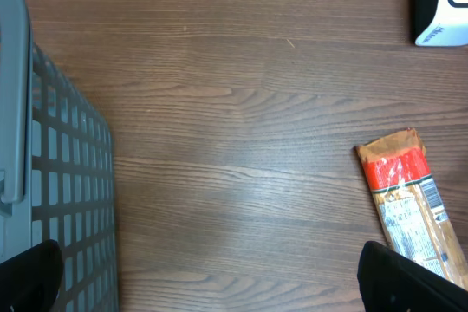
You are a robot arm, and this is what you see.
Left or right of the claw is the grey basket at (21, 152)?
left
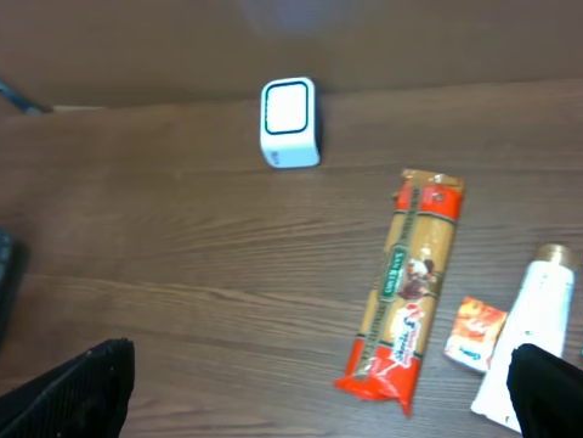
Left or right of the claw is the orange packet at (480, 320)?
right
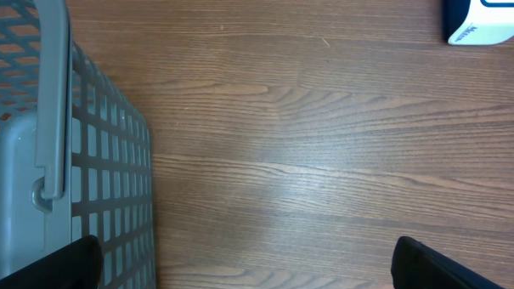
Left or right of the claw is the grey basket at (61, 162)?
left
